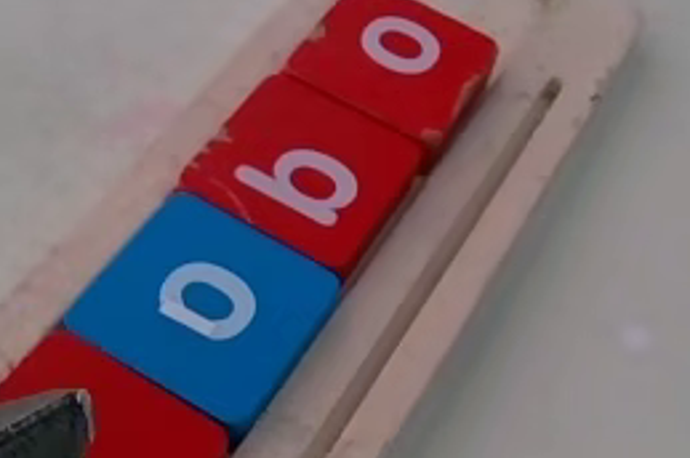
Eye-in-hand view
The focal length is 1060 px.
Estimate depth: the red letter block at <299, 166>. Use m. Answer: ~0.174 meters
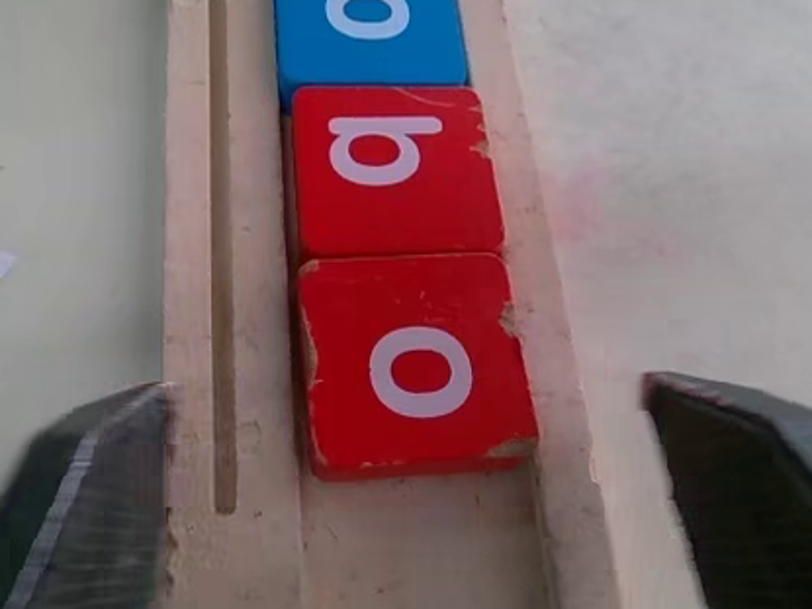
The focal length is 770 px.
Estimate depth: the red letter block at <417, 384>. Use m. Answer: ~0.104 meters
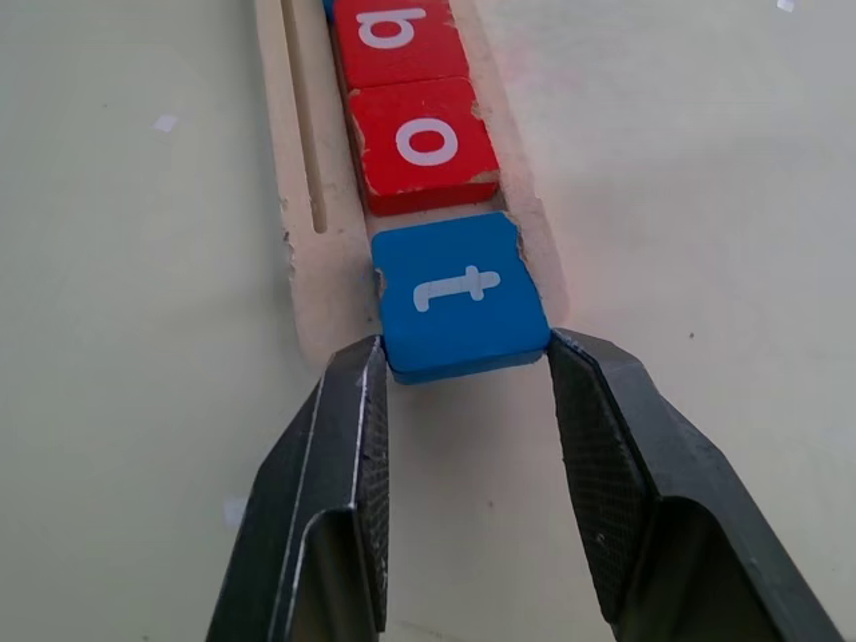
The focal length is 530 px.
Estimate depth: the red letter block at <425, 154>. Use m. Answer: ~0.120 meters
